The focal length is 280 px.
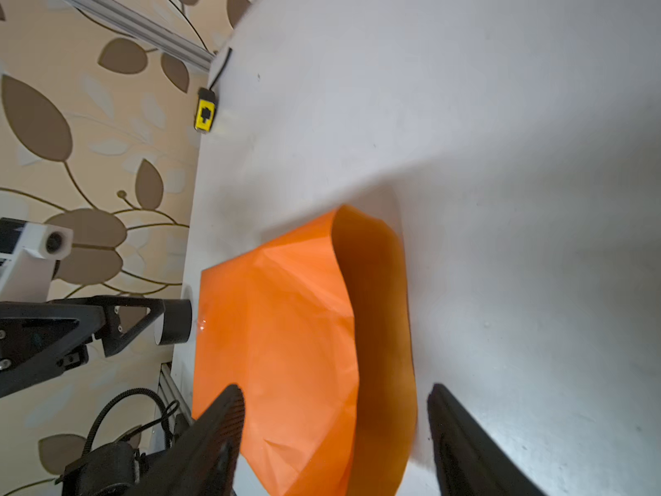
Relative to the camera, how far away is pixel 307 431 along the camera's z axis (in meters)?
0.151

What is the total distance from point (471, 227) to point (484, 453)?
11.9 cm

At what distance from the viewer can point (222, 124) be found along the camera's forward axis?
1.786 feet

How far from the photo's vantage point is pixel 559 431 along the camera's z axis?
12.6 cm

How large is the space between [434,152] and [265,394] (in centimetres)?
18.5

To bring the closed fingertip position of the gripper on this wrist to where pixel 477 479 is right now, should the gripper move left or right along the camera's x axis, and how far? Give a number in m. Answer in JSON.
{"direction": "right", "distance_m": 0.037}

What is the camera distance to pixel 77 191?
1.938ft

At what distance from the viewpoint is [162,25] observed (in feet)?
2.053

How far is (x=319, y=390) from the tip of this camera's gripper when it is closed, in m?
0.059

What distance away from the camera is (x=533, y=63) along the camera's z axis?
147mm

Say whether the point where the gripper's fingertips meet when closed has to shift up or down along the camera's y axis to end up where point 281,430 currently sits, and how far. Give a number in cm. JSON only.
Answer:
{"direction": "down", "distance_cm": 5.0}

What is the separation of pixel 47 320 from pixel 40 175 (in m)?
0.498

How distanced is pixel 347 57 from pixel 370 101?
65 mm

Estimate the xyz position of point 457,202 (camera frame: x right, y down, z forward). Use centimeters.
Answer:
(7.9, -2.6, 17.1)

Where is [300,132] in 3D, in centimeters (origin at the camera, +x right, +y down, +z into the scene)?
(-3.3, -12.3, 31.5)

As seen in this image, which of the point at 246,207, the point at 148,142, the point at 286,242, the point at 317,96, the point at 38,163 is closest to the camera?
the point at 286,242

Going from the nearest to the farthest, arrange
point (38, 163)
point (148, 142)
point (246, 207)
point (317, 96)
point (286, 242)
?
point (286, 242) < point (317, 96) < point (246, 207) < point (38, 163) < point (148, 142)

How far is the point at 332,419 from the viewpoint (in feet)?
0.466

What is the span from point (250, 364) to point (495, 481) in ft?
0.531

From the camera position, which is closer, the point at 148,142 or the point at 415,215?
the point at 415,215

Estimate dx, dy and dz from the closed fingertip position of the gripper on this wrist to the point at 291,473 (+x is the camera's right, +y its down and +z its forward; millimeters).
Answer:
(-22, 64, 55)

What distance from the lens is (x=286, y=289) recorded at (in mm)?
177

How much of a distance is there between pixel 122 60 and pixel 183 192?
294 millimetres

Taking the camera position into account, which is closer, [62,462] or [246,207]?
[246,207]

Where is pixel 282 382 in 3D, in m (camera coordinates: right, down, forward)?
(-0.029, 0.076, 0.171)

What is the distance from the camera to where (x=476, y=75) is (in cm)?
16.9

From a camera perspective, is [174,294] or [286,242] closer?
[286,242]
